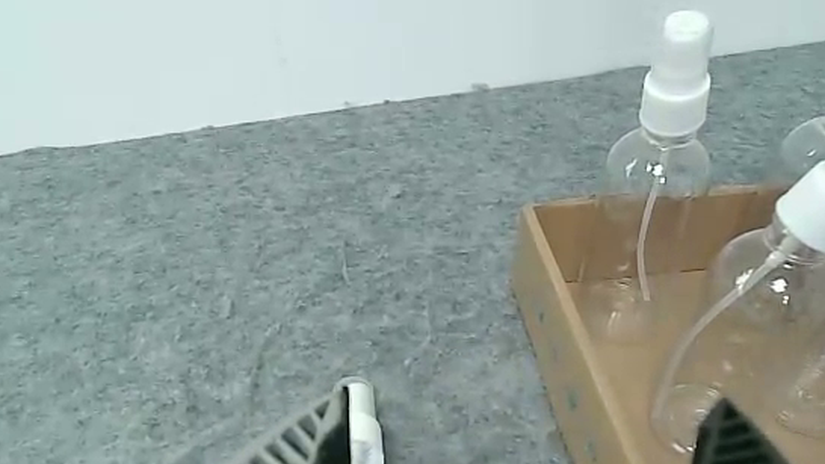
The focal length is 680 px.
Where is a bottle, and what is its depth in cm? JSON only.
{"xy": [659, 160], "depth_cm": 26.1}
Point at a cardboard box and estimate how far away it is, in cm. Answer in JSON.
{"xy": [599, 383], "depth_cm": 23.7}
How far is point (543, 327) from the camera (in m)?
0.297
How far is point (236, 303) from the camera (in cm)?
34.8
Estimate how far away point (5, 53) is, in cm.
42.3
